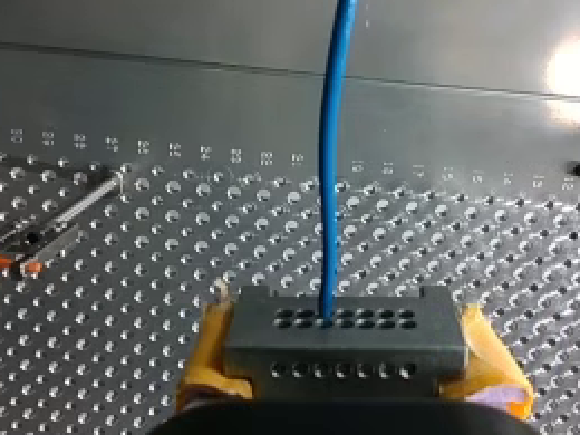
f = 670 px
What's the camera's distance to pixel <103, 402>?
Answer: Roughly 49.8 cm.
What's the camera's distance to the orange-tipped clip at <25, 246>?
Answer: Roughly 31.8 cm.
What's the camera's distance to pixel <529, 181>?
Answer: Roughly 43.5 cm.
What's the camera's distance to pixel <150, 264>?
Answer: Roughly 46.6 cm.
